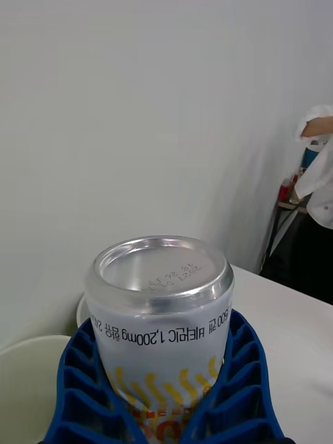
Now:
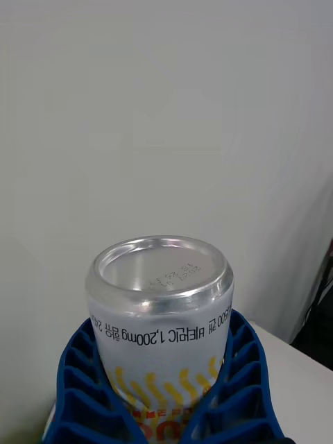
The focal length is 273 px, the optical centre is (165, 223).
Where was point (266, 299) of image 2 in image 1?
[225, 240]
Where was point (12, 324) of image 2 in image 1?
[48, 243]
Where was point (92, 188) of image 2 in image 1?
[92, 147]
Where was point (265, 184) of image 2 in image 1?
[214, 142]
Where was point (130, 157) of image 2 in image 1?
[114, 124]
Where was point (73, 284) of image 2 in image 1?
[83, 216]
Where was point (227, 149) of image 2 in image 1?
[181, 115]
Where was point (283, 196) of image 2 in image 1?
[230, 152]
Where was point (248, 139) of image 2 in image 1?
[197, 107]
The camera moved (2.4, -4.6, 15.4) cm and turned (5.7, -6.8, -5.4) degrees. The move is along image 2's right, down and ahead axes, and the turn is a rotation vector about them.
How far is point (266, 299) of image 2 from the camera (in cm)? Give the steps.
Same point in image 1: (225, 240)
Lens distortion: small
With the camera's turn undone = (225, 240) rotated by (-5.7, 6.8, 5.4) degrees = (258, 276)
Disparity in y = 276 - 299 = -23 px
Pixels from centre = 276 - 223 = 53 px
Depth = (focal length * move down - pixels from centre * move ahead) / disparity = (273 * (-4.6) - 53 * 15.4) / (-23) = (-1255.8 - 816.2) / (-23) = -2072 / (-23) = 90.1 cm
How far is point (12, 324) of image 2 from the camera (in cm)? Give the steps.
Same point in image 1: (48, 243)
Lens distortion: small
With the camera's turn undone = (48, 243) rotated by (-5.7, 6.8, 5.4) degrees = (81, 260)
Disparity in x = 81 - 12 = 69 px
Pixels from centre = 81 - 165 = -84 px
Depth = (focal length * move right - pixels from centre * move ahead) / disparity = (273 * 2.4 - (-84) * 15.4) / 69 = (655.2 - (-1293.6)) / 69 = 1948.8 / 69 = 28.2 cm
